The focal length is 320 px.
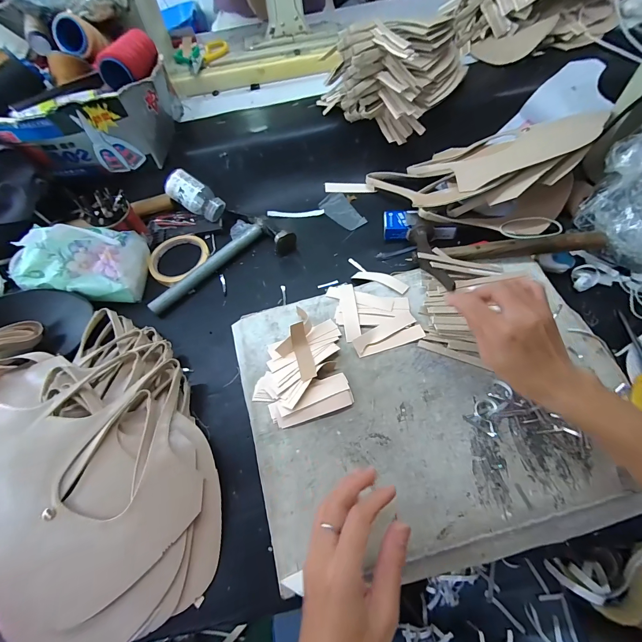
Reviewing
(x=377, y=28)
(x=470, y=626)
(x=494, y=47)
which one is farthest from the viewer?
(x=494, y=47)

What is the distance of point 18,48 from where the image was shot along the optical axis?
0.50 meters

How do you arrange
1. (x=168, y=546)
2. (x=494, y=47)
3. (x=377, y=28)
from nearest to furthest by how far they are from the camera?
(x=168, y=546) < (x=377, y=28) < (x=494, y=47)

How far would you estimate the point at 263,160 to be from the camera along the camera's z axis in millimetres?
550

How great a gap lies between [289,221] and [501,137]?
356 mm

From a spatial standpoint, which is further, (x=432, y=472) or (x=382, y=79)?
(x=382, y=79)

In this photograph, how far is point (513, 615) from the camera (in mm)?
362

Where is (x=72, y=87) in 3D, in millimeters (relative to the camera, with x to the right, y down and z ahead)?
(-360, -338, 471)

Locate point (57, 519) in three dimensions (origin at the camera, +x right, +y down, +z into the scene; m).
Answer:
(-0.235, 0.177, 0.290)

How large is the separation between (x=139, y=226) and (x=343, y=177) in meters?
0.35

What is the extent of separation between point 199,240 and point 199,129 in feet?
0.73

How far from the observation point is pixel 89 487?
30.6 cm

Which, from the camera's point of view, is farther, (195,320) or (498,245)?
(195,320)

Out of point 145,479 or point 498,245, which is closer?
point 145,479

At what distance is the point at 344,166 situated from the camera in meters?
0.57

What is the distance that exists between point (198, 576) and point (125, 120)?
570 mm

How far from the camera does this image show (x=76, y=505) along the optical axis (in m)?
0.30

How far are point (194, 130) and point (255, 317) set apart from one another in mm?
402

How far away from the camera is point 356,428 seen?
1.134 feet

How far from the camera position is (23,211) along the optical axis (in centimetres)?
48.0

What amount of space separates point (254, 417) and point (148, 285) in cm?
29.0

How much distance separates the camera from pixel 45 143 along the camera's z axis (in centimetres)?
45.5

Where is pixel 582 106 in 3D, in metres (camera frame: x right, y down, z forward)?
(0.425, -0.350, 0.528)
